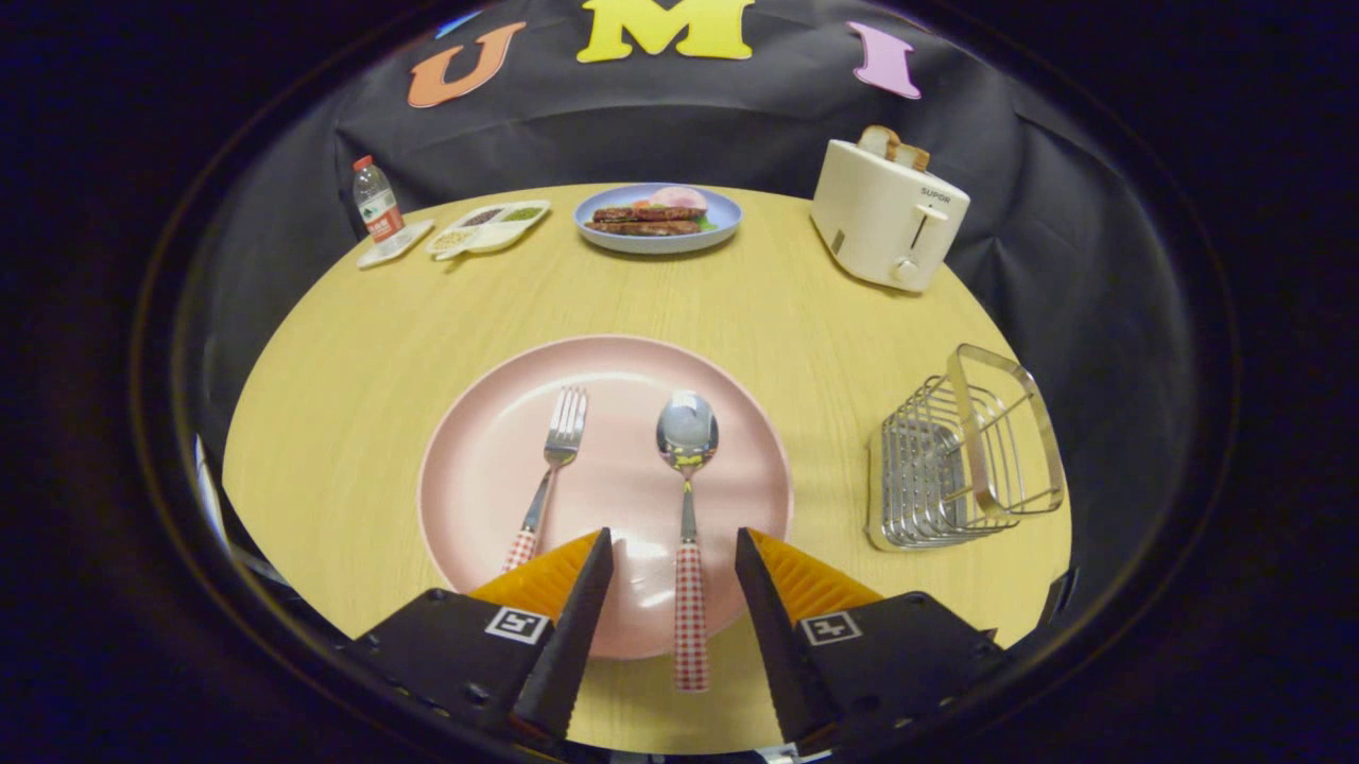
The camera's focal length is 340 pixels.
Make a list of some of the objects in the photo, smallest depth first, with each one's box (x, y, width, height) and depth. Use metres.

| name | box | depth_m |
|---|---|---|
| pink plate | [417, 335, 375, 324] | 0.172 |
| metal fork | [501, 386, 87, 187] | 0.196 |
| white toaster | [811, 140, 159, 152] | 0.257 |
| white divided sauce dish | [426, 199, 125, 62] | 0.346 |
| blue plate | [574, 183, 169, 72] | 0.386 |

